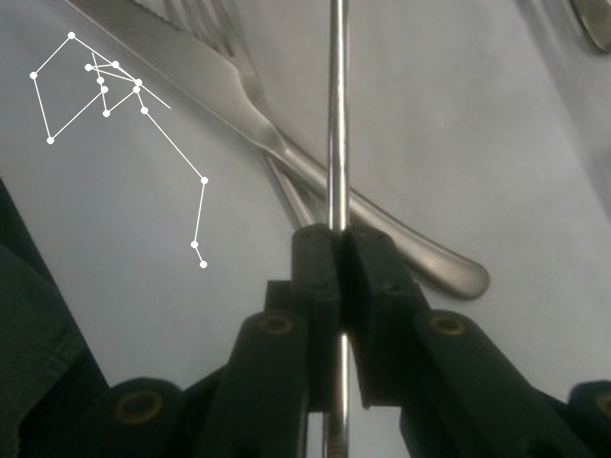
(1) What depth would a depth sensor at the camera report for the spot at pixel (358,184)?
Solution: 18.1cm
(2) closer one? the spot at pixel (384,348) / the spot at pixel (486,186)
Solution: the spot at pixel (384,348)
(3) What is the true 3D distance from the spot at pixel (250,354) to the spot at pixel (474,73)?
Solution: 17.8cm
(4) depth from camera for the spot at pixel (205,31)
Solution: 17.5cm
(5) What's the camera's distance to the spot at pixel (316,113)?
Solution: 17.9cm
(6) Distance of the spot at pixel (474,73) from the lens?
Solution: 18.9cm
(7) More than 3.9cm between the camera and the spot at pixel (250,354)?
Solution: yes
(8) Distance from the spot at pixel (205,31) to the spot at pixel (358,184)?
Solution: 9.2cm
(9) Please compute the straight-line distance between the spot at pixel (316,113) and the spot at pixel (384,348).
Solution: 12.9cm
